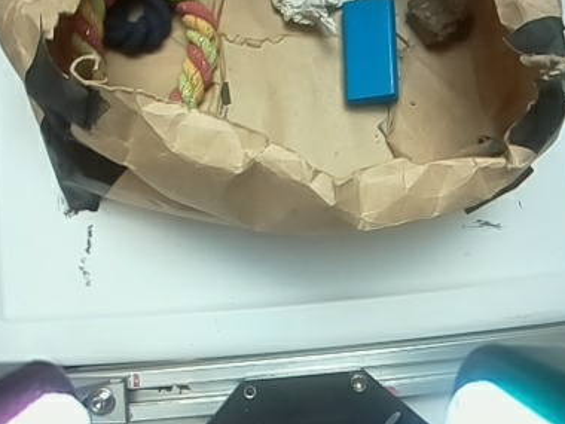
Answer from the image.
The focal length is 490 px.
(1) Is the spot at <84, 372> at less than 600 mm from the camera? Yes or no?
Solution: Yes
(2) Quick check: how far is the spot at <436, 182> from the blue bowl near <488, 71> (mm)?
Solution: The camera can't see the blue bowl from here.
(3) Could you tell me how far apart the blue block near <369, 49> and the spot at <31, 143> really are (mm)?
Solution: 208 mm
